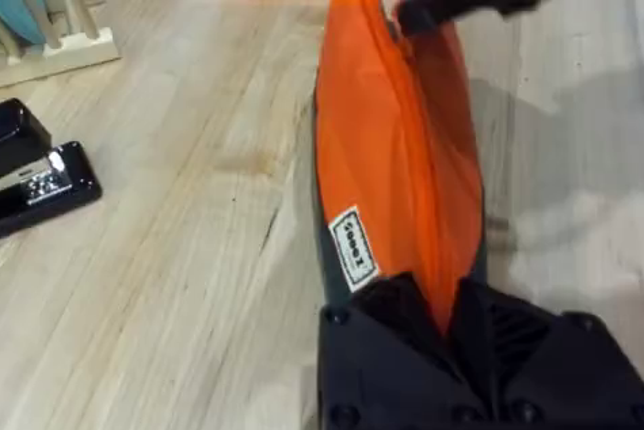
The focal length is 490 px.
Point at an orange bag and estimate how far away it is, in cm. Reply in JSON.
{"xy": [399, 177], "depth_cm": 19.4}
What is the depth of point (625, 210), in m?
0.297
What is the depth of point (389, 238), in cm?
19.7
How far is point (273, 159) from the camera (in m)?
0.313
